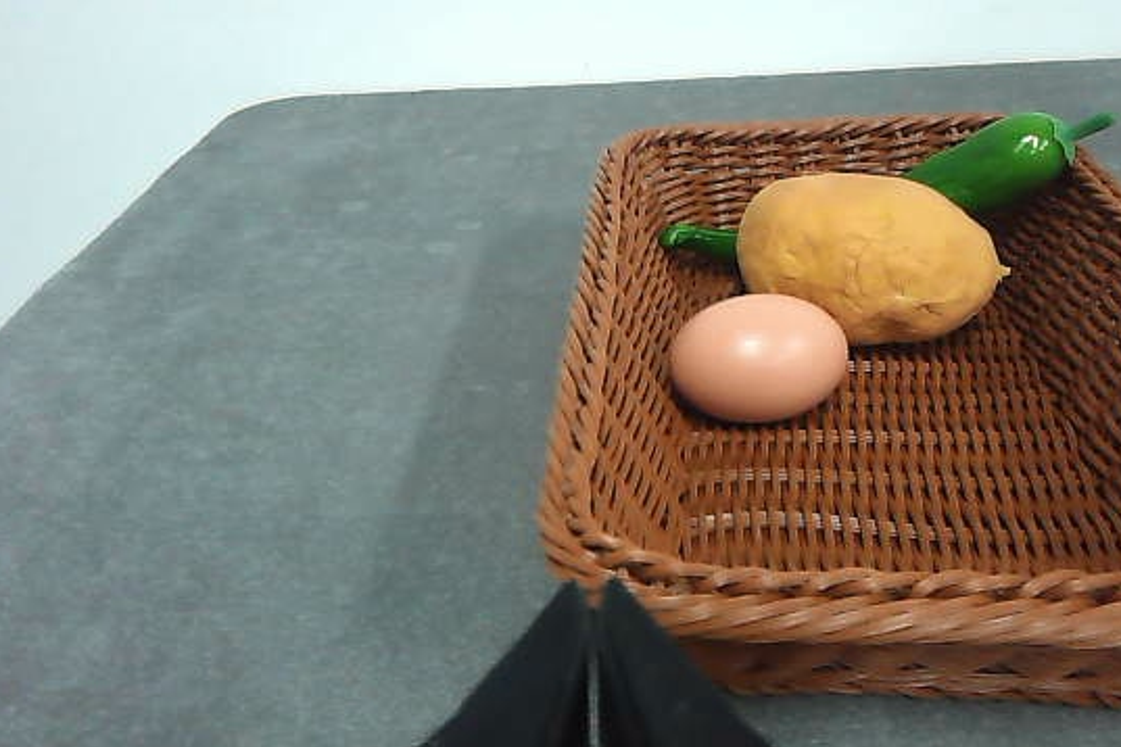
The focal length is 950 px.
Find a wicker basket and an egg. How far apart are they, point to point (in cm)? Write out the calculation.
Wicker basket: pixel (915, 597), depth ≈ 19.3 cm
Egg: pixel (758, 357), depth ≈ 30.1 cm
Difference in the image plane ≈ 5.3 cm
Depth difference = 30.1 − 19.3 = 10.8 cm
Total distance = √(difference in the image plane² + depth difference²) = √(5.3² + 10.8²) = 12.0 cm
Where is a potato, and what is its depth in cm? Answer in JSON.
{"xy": [869, 255], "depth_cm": 32.5}
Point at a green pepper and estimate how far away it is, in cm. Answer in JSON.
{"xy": [994, 161], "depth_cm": 36.7}
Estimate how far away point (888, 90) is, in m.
0.655
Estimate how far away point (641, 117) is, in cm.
63.9
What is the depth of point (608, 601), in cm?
11.5
